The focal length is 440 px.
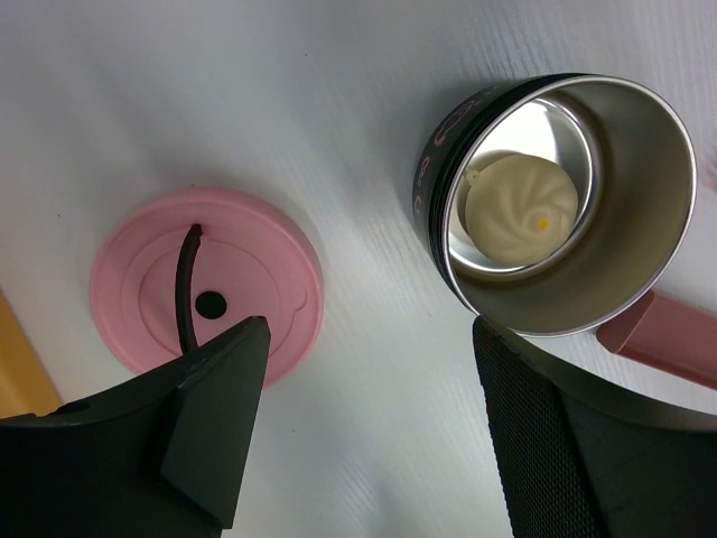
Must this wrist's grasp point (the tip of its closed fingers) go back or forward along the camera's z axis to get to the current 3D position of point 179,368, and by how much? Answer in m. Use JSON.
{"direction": "back", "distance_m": 0.052}

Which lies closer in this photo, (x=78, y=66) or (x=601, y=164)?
(x=78, y=66)

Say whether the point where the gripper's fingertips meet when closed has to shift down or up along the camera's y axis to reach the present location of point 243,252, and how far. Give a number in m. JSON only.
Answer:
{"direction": "up", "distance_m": 0.028}

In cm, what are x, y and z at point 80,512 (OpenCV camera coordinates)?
(-4.0, 3.4, 6.0)

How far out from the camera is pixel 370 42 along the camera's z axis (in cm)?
21.2

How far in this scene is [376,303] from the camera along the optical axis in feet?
0.877

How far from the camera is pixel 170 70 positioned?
0.207 metres

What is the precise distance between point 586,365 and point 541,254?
12.8 cm

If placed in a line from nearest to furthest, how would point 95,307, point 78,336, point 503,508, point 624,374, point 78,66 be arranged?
1. point 78,66
2. point 95,307
3. point 78,336
4. point 624,374
5. point 503,508

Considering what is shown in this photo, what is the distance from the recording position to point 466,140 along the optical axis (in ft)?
0.586

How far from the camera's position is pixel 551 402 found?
0.084m

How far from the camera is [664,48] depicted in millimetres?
230

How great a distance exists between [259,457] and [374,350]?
114 mm

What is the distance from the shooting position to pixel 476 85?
0.226m

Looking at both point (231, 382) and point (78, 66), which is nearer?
point (231, 382)

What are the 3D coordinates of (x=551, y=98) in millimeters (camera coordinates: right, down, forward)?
(98, -89, 226)

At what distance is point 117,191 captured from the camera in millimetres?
225

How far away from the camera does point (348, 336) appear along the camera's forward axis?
274mm

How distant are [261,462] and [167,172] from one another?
0.667ft

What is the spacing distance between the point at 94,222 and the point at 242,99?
0.336 ft

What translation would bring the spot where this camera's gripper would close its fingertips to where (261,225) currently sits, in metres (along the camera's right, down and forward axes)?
(-0.053, -0.041, 0.074)

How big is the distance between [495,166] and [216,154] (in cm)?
14.3

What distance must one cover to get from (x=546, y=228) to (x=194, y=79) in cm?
18.6

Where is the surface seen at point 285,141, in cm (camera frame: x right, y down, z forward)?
(-4.1, -6.6, 22.5)

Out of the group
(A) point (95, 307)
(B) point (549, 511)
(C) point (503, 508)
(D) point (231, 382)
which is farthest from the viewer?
(C) point (503, 508)

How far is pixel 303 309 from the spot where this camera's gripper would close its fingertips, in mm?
101
